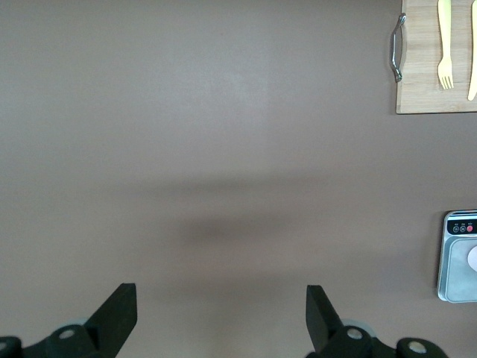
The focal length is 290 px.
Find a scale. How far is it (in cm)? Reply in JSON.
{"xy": [457, 270], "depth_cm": 59.6}
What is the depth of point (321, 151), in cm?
56.9
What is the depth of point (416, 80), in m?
0.547
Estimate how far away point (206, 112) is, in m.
0.547
